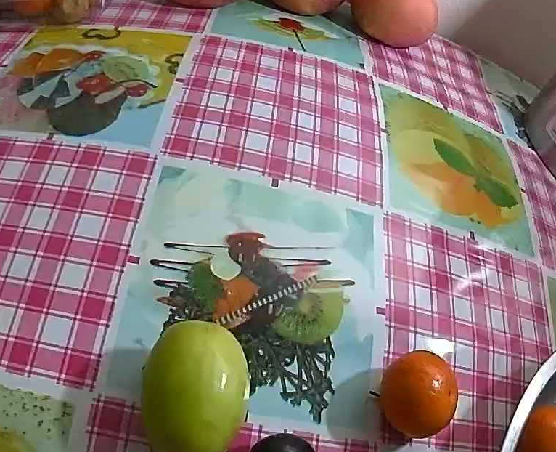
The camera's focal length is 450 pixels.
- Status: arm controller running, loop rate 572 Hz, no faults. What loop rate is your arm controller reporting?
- 572 Hz
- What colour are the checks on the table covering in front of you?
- The checks are pink and white.
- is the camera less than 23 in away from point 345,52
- Yep.
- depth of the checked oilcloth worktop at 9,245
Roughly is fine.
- It's roughly 7 in from the lens.
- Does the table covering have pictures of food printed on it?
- Yes, it does.
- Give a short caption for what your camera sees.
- Fruit on a checked tablecloth
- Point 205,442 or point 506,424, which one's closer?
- Going with point 205,442.
